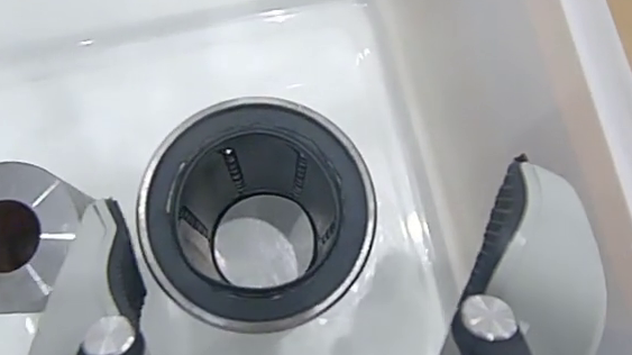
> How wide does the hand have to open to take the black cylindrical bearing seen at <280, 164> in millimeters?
50
